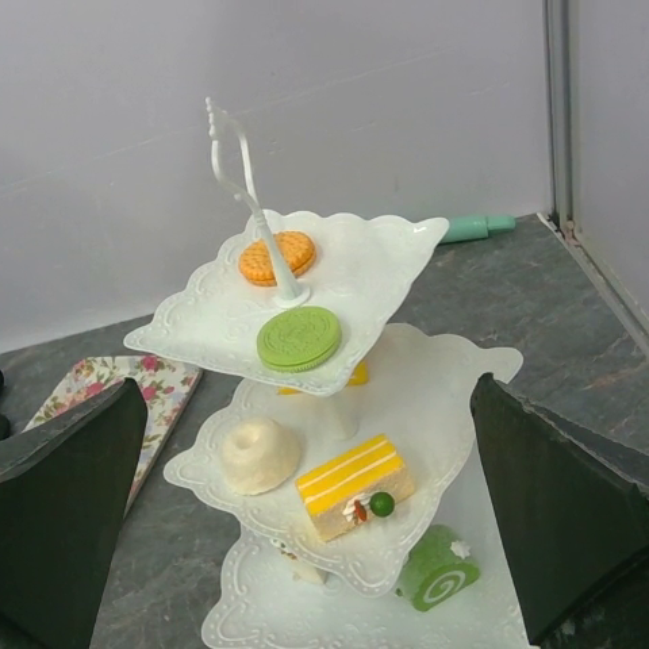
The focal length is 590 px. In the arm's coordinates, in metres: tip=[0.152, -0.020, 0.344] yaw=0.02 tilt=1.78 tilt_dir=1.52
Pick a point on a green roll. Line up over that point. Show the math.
Green roll: at (436, 568)
Spot straight below the gripper: below the picture
Offset right in the picture ~ 0.000 m
Offset up in the picture ~ 0.120 m
Picture right, in the arm's axes = (cos(yaw), sin(yaw)) = (cos(0.02), sin(0.02)) = (1.000, 0.020)
Picture up, in the arm's axes = (-sin(yaw), cos(yaw)) = (-0.020, 1.000)
Move = offset right * picture right + offset up * picture up = 0.000 * (1.000, 0.020) + 0.120 * (-0.020, 1.000) = (-0.002, 0.120) m
New position = tip + move = (0.152, -0.020) + (-0.002, 0.120) = (0.150, 0.100) m
Length of the move = sqrt((-0.002)**2 + 0.120**2) = 0.120 m
Lined up before the move (within 0.02 m)? 0.120 >= 0.02, so no
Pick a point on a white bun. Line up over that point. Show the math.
White bun: at (260, 453)
Spot straight below the gripper: below the picture
Offset right in the picture ~ -0.090 m
Offset up in the picture ~ 0.146 m
Picture right, in the arm's axes = (cos(yaw), sin(yaw)) = (cos(0.02), sin(0.02)) = (1.000, 0.020)
Picture up, in the arm's axes = (-sin(yaw), cos(yaw)) = (-0.020, 1.000)
Move = offset right * picture right + offset up * picture up = -0.090 * (1.000, 0.020) + 0.146 * (-0.020, 1.000) = (-0.093, 0.144) m
New position = tip + move = (0.152, -0.020) + (-0.093, 0.144) = (0.059, 0.124) m
Length of the move = sqrt((-0.093)**2 + 0.144**2) = 0.171 m
Lined up before the move (within 0.02 m)? 0.171 >= 0.02, so no
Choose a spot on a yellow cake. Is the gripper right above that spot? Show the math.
Yellow cake: at (352, 484)
Spot straight below the gripper: below the picture
Offset right in the picture ~ -0.029 m
Offset up in the picture ~ 0.107 m
Picture right, in the arm's axes = (cos(yaw), sin(yaw)) = (cos(0.02), sin(0.02)) = (1.000, 0.020)
Picture up, in the arm's axes = (-sin(yaw), cos(yaw)) = (-0.020, 1.000)
Move = offset right * picture right + offset up * picture up = -0.029 * (1.000, 0.020) + 0.107 * (-0.020, 1.000) = (-0.031, 0.106) m
New position = tip + move = (0.152, -0.020) + (-0.031, 0.106) = (0.121, 0.086) m
Length of the move = sqrt((-0.031)**2 + 0.106**2) = 0.110 m
Lined up (within 0.02 m)? 0.110 >= 0.02, so no
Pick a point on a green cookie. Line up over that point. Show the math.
Green cookie: at (298, 338)
Spot straight below the gripper: below the picture
Offset right in the picture ~ -0.030 m
Offset up in the picture ~ 0.126 m
Picture right, in the arm's axes = (cos(yaw), sin(yaw)) = (cos(0.02), sin(0.02)) = (1.000, 0.020)
Picture up, in the arm's axes = (-sin(yaw), cos(yaw)) = (-0.020, 1.000)
Move = offset right * picture right + offset up * picture up = -0.030 * (1.000, 0.020) + 0.126 * (-0.020, 1.000) = (-0.033, 0.125) m
New position = tip + move = (0.152, -0.020) + (-0.033, 0.125) = (0.119, 0.105) m
Length of the move = sqrt((-0.033)**2 + 0.125**2) = 0.129 m
Lined up before the move (within 0.02 m)? 0.129 >= 0.02, so no
